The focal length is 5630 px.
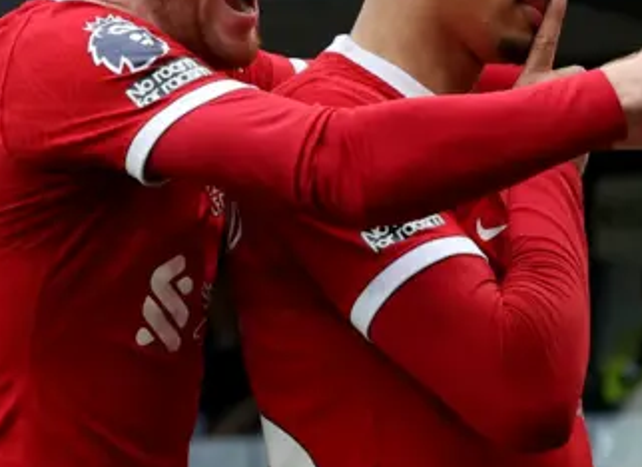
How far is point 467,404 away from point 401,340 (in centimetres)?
14

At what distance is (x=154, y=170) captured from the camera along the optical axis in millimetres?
6827

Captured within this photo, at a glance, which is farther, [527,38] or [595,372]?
[595,372]

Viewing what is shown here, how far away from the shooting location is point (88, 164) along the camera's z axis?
7039 mm

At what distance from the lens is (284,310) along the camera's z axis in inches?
287

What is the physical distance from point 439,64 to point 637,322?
1571 centimetres

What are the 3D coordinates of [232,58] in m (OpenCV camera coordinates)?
(-0.12, -0.23, 7.46)

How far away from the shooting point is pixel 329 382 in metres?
7.14

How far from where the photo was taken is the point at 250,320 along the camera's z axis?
737 cm

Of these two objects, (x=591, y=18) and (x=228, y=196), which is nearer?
(x=228, y=196)

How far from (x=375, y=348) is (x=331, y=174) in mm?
528

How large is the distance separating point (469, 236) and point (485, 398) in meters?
0.53

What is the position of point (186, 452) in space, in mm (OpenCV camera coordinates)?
(-178, 288, 7450)

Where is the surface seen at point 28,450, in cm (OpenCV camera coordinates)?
(-37, 27, 712)

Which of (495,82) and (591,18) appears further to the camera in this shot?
(591,18)

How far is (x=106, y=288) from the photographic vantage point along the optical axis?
23.6 feet

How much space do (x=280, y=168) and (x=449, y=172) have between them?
0.21 meters

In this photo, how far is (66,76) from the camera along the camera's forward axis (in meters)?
7.03

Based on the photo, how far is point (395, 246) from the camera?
7024 millimetres

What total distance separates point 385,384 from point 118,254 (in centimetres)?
40

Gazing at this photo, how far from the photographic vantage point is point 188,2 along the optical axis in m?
7.40
